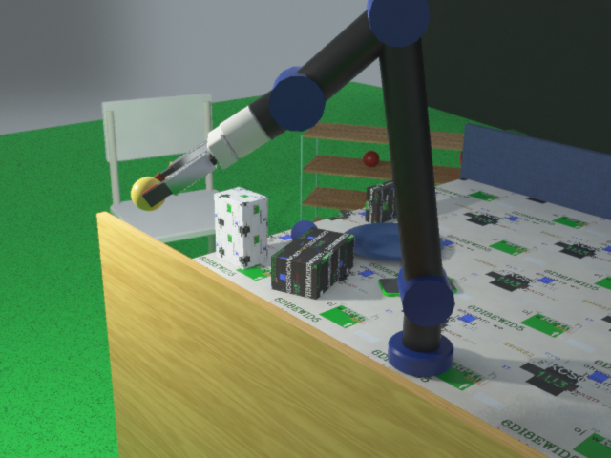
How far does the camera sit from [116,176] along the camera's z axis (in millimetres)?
2847

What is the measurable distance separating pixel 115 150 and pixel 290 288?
148.7cm

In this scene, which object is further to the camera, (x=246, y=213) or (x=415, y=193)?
(x=246, y=213)

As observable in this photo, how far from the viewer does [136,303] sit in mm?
1501

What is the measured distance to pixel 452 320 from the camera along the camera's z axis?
1.464 m

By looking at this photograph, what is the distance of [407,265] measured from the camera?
123.6cm

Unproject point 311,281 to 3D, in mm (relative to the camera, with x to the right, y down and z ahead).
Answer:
(12, 105, 1527)

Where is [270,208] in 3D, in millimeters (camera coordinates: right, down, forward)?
(-195, -115, 4239)

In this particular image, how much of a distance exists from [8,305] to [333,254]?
1997mm

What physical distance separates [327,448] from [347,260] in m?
0.598

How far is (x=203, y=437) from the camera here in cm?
141.2

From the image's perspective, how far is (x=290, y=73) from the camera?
1.158 meters

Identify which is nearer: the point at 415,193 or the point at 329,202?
the point at 415,193

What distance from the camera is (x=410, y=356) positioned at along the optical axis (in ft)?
4.159

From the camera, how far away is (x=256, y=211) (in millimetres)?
1651

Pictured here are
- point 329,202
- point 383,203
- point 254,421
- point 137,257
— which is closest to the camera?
point 254,421

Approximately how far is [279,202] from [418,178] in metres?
3.179

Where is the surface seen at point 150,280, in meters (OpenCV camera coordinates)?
(-0.292, 0.096, 1.430)

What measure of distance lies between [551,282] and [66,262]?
2.486 m

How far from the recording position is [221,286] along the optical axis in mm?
1242

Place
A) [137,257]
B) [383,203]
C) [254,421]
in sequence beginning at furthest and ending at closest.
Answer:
1. [383,203]
2. [137,257]
3. [254,421]

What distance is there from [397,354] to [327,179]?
3511mm
